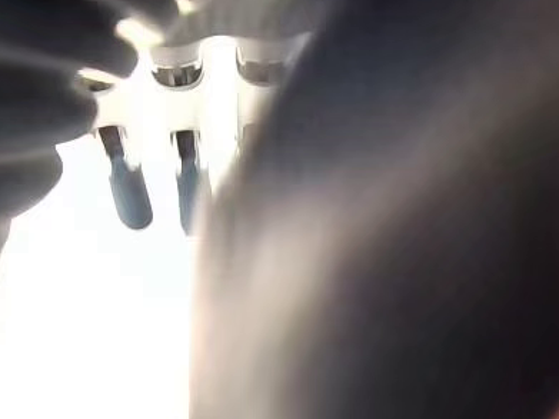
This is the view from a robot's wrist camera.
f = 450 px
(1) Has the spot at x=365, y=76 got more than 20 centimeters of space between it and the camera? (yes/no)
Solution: No.
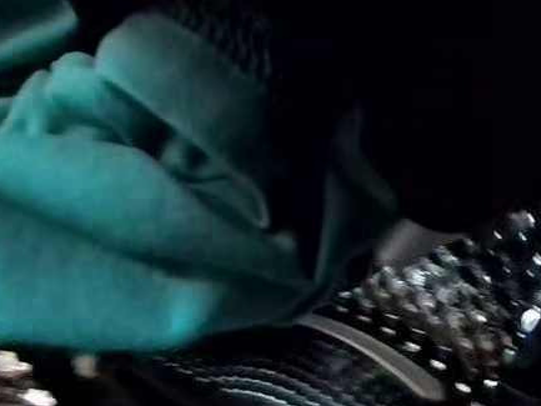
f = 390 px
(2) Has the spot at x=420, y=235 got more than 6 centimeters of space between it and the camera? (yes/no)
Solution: Yes.
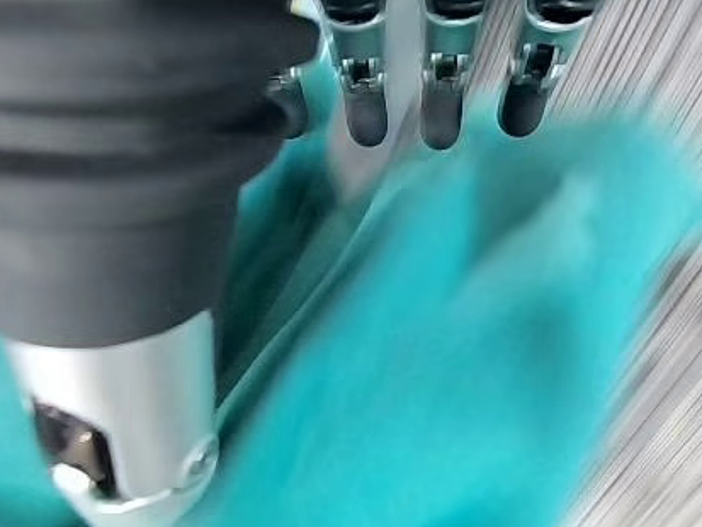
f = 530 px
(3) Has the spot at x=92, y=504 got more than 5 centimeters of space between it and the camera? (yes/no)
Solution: Yes.
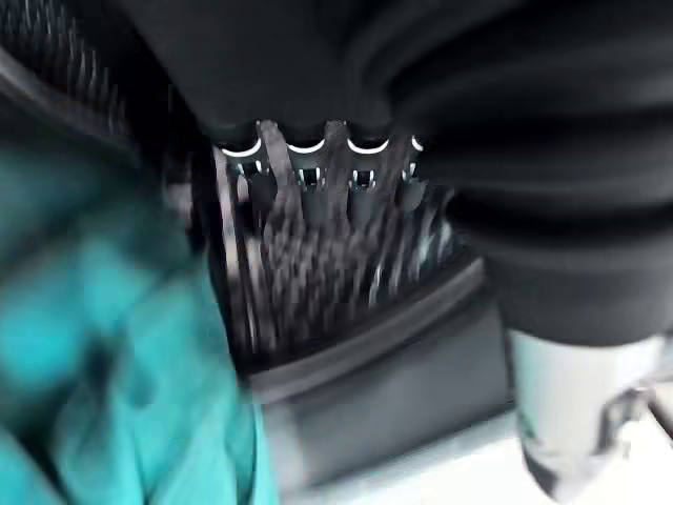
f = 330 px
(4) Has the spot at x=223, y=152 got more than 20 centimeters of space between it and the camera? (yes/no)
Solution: No.
